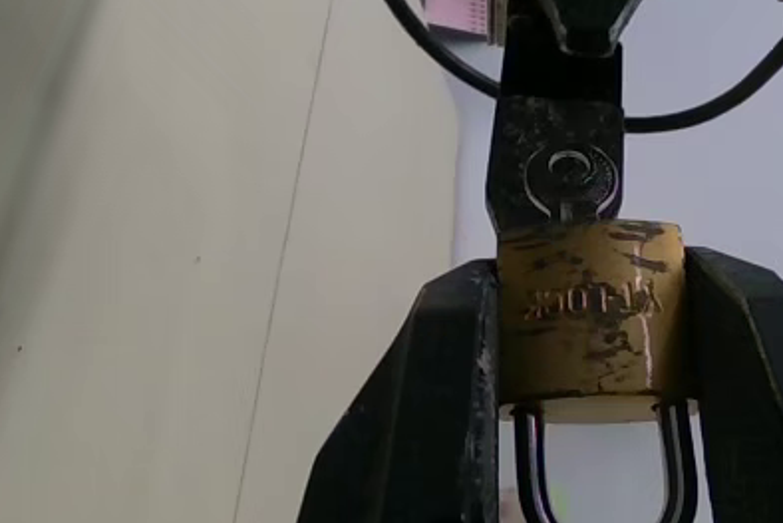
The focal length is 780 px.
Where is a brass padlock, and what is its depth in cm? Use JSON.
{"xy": [591, 313], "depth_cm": 9.1}
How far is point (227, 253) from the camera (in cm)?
35.3
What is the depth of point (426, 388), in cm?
7.0
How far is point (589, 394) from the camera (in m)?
0.088
